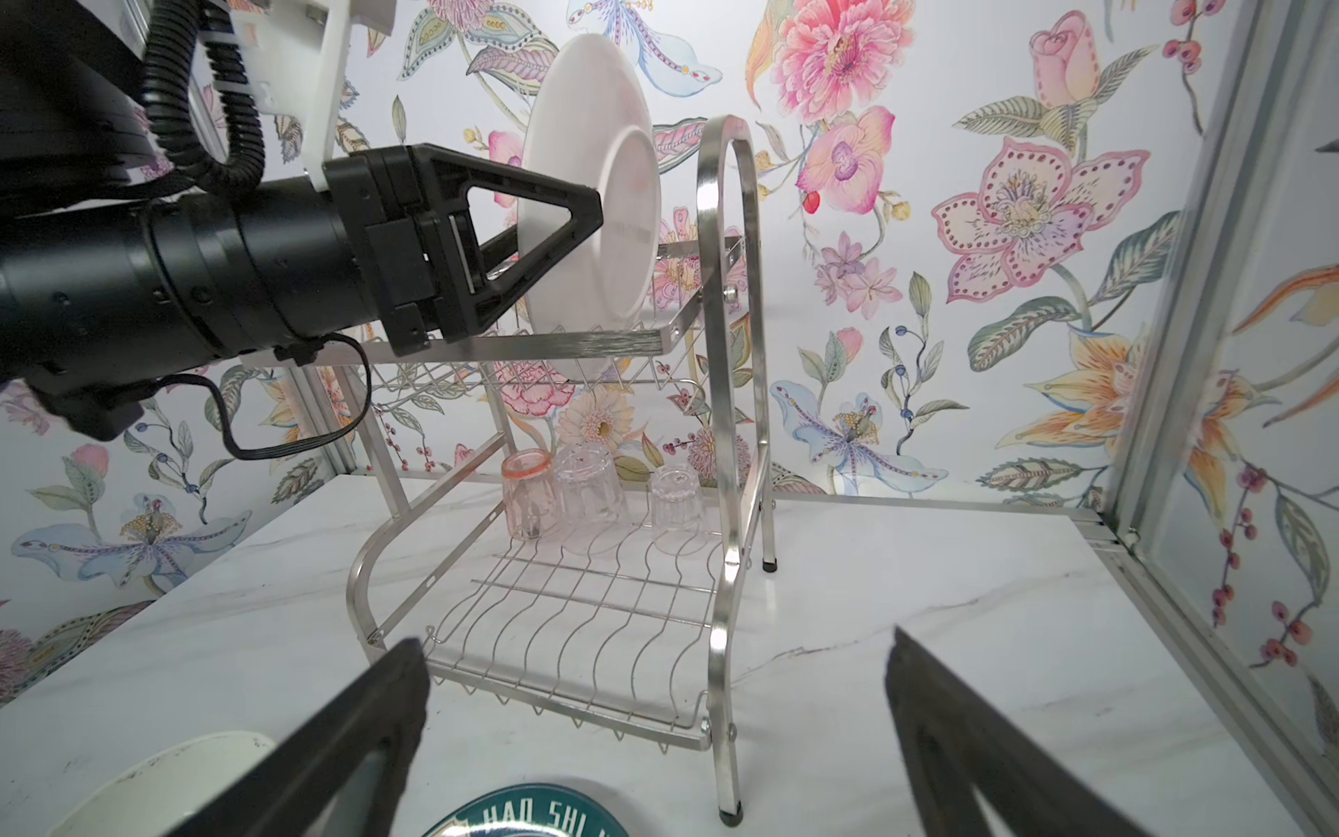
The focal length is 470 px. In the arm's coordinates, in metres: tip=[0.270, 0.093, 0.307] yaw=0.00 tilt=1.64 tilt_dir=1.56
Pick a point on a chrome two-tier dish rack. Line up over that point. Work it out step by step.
Chrome two-tier dish rack: pixel (588, 623)
Spot straight below the gripper: below the image
Offset right in the image ≈ -0.103 m
Offset up in the image ≈ 0.298 m
Image right, in the arm's axes = (cos(yaw), sin(yaw)) = (cos(0.00), sin(0.00)) = (1.000, 0.000)
Image up, in the arm's axes = (-sin(yaw), cos(yaw)) = (0.000, 1.000)
Move = offset right × image right + offset up × image up = -0.103 × (1.000, 0.000) + 0.298 × (0.000, 1.000) = (-0.103, 0.298) m
Target = tip + move = (0.270, 0.093) + (-0.103, 0.298) = (0.167, 0.391) m
Length of the move = √((-0.103)² + 0.298²) = 0.315 m
Lined up before the move (within 0.02 m)? 0.315 ≥ 0.02, so no
